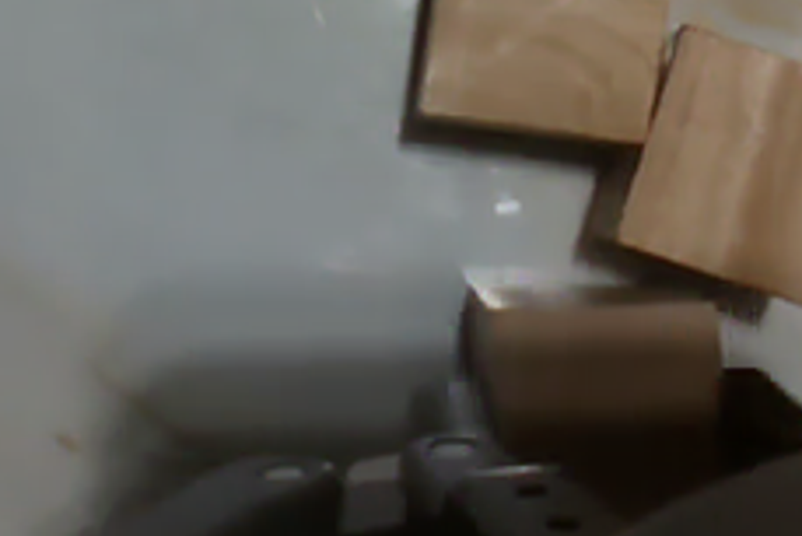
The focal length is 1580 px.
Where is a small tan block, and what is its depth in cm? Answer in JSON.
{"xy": [747, 197], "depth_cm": 20.4}
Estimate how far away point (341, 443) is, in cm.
23.0
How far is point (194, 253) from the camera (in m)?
0.23
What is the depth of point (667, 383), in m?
0.18
